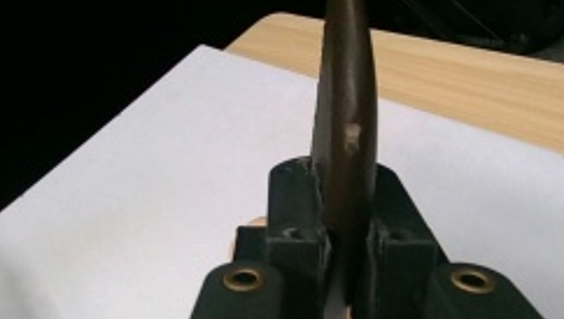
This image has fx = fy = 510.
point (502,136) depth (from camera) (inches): 12.5
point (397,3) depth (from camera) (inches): 54.4
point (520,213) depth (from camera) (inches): 10.8
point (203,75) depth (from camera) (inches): 20.4
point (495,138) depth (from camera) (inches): 12.5
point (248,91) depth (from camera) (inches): 18.3
